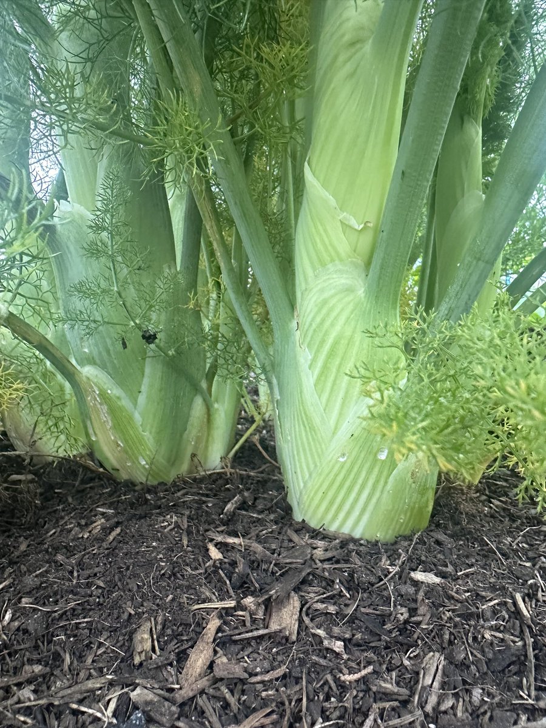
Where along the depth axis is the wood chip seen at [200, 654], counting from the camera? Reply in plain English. From the lens, the wood chip seen at [200, 654] is about 36.3 cm away.
